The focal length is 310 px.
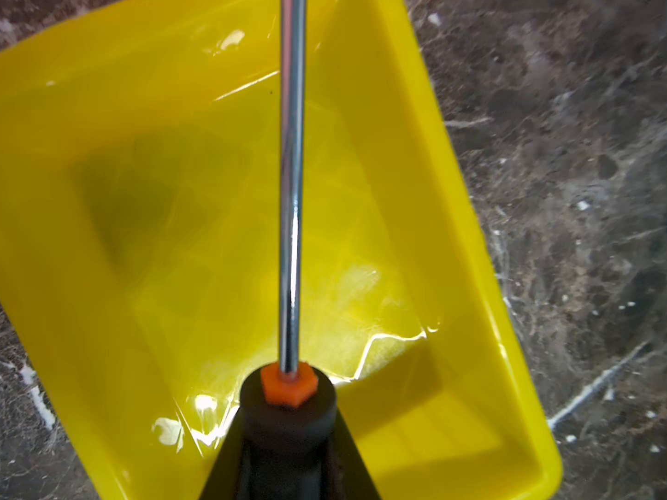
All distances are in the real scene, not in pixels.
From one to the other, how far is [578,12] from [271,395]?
0.297 meters

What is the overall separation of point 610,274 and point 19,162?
0.358 meters

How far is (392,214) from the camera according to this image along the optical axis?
18.4cm

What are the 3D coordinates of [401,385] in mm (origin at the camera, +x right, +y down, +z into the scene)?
(42, 82, 213)

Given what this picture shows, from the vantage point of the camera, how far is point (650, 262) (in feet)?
0.853

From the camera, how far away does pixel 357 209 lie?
19.6cm

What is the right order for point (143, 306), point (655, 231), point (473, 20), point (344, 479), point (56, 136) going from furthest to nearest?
point (655, 231), point (473, 20), point (143, 306), point (56, 136), point (344, 479)

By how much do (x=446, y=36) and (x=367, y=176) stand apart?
101 millimetres

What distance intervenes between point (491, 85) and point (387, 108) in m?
0.120

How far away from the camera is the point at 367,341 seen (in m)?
0.205

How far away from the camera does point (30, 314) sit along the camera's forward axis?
0.318 feet

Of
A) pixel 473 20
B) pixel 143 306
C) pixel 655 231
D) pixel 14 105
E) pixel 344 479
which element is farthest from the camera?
pixel 655 231

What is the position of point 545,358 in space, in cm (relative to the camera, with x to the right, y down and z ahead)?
(14.6, 7.1, 24.5)

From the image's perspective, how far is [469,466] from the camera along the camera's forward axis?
0.550ft

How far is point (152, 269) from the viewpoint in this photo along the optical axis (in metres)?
0.168

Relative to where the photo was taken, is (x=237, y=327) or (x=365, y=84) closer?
(x=365, y=84)

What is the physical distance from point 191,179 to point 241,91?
0.183 feet

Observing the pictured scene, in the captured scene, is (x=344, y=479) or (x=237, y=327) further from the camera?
(x=237, y=327)

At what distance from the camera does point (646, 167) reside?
25.3cm

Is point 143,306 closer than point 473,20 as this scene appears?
Yes

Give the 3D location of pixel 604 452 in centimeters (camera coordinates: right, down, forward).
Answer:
(19.6, 13.9, 26.3)

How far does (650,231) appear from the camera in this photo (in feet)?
0.846

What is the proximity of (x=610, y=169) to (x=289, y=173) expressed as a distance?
0.270 meters
